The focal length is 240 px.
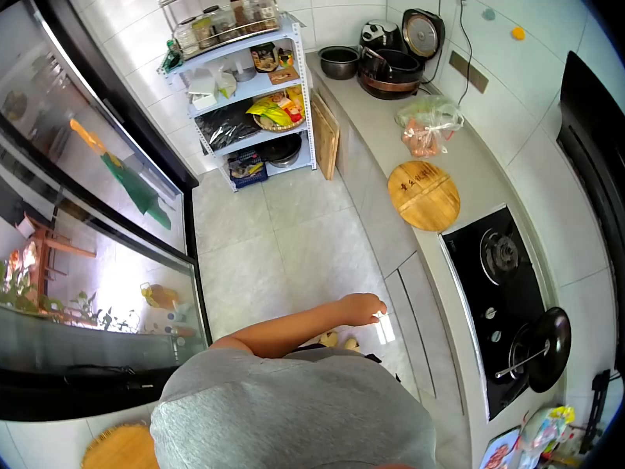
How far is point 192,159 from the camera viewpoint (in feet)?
5.530

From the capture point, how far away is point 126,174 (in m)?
1.078

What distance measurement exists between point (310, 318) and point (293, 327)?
38 mm

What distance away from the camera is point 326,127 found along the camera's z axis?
1.417 m

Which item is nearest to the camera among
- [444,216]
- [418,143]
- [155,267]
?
[444,216]

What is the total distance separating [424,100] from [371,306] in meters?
1.033

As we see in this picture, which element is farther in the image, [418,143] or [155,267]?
[155,267]

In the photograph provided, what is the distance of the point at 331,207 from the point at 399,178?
84.3 cm

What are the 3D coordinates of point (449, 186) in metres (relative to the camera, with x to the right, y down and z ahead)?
(0.553, -0.188, 0.838)

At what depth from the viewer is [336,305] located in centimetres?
46.8

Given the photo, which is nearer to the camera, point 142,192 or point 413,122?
point 413,122

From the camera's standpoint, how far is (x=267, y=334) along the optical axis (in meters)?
0.410

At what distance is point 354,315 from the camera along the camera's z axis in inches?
18.76

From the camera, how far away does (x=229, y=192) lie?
185.3 cm

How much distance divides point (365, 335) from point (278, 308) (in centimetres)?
58.4

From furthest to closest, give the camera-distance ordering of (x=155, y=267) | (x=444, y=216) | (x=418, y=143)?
(x=155, y=267) → (x=418, y=143) → (x=444, y=216)

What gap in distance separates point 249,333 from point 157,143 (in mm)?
1582

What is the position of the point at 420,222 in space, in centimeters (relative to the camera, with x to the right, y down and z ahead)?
(39.4, -4.3, 80.8)

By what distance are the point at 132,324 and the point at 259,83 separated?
1630 millimetres

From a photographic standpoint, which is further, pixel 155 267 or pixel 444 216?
pixel 155 267

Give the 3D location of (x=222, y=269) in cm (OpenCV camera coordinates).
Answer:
(-62.7, 25.1, 159.2)

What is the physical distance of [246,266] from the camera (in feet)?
5.262

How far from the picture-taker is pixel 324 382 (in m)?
0.237
